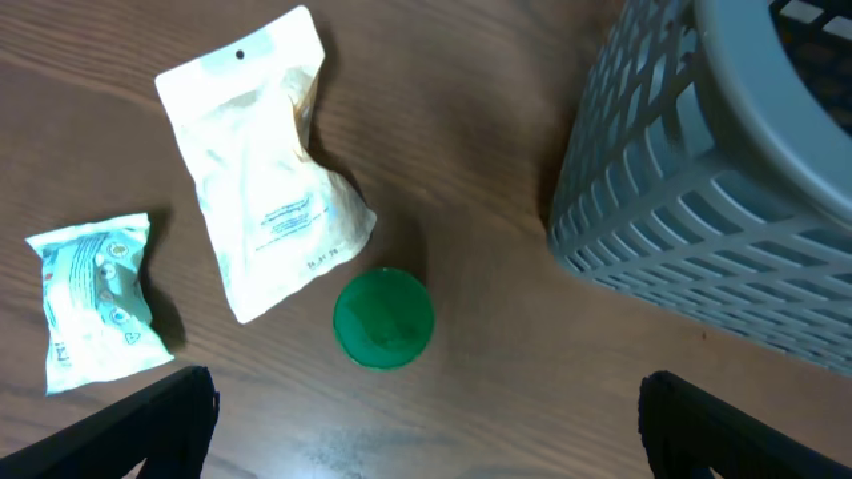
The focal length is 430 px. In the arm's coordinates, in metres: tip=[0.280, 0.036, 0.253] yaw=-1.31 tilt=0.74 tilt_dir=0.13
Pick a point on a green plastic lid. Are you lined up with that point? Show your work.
Green plastic lid: at (382, 310)
Spot straight below the gripper: (391, 372)
Offset right in the picture ≈ -0.007 m
Offset up in the picture ≈ 0.039 m
Picture right, in the arm's axes = (cos(yaw), sin(yaw)) = (cos(-1.31), sin(-1.31)) = (0.258, -0.966)
Picture up, in the arm's axes = (-sin(yaw), cos(yaw)) = (0.966, 0.258)
Move = offset right × picture right + offset up × picture up = -0.007 × (0.258, -0.966) + 0.039 × (0.966, 0.258) = (0.036, 0.017) m
Goal = tip + move = (0.280, 0.036) + (0.036, 0.017) = (0.316, 0.053) m
Length of the move = √(0.036² + 0.017²) = 0.040 m
Lined up (within 0.02 m)? 0.040 ≥ 0.02, so no
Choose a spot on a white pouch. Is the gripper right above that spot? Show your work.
White pouch: at (288, 217)
Spot straight below the gripper: (391, 372)
Offset right in the picture ≈ -0.082 m
Offset up in the picture ≈ 0.113 m
Picture right, in the arm's axes = (cos(yaw), sin(yaw)) = (cos(-1.31), sin(-1.31)) = (0.258, -0.966)
Picture up, in the arm's axes = (-sin(yaw), cos(yaw)) = (0.966, 0.258)
Move = offset right × picture right + offset up × picture up = -0.082 × (0.258, -0.966) + 0.113 × (0.966, 0.258) = (0.088, 0.108) m
Goal = tip + move = (0.280, 0.036) + (0.088, 0.108) = (0.368, 0.144) m
Length of the move = √(0.088² + 0.108²) = 0.139 m
Lined up (within 0.02 m)? 0.139 ≥ 0.02, so no
